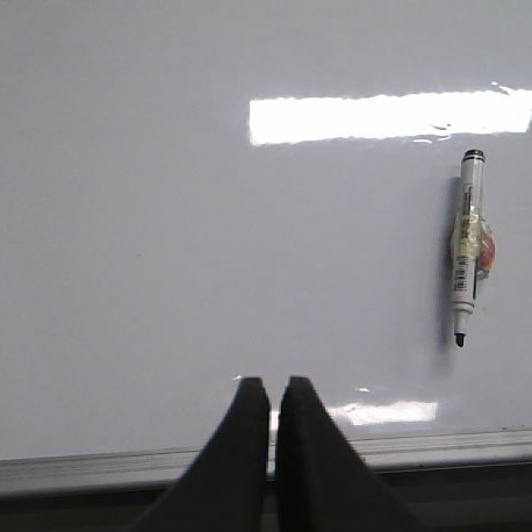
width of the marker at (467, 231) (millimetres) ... 17
